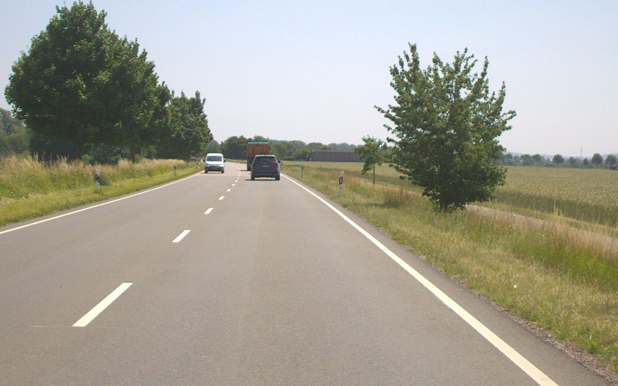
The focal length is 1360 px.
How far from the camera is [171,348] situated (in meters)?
11.0

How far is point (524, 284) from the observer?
16721mm

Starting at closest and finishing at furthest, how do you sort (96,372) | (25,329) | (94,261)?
(96,372), (25,329), (94,261)

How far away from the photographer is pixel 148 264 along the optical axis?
18.9 meters

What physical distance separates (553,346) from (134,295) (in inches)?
216

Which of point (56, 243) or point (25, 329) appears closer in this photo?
point (25, 329)

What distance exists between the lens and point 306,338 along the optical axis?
11.6 metres

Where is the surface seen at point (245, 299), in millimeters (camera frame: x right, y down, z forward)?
(-688, 1145, 14748)

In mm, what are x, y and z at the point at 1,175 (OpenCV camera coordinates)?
(-8638, -484, 38009)

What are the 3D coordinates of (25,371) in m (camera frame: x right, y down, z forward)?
(-2.03, 1.27, 9.69)

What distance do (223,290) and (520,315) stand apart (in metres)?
3.60

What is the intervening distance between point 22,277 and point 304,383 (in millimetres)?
8450

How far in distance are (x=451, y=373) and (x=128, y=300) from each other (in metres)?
5.49

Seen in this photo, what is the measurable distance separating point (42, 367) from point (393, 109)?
36.1 meters

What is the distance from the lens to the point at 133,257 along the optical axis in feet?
67.9

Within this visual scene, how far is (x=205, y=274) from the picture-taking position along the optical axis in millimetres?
17679

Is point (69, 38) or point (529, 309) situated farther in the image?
point (69, 38)

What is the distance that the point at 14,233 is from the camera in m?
26.3

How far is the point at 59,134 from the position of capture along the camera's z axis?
64.4 m

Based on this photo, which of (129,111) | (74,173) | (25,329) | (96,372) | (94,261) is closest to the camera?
(96,372)

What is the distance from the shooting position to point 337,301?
576 inches

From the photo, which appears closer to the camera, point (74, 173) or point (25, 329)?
point (25, 329)

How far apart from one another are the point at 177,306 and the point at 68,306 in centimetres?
112
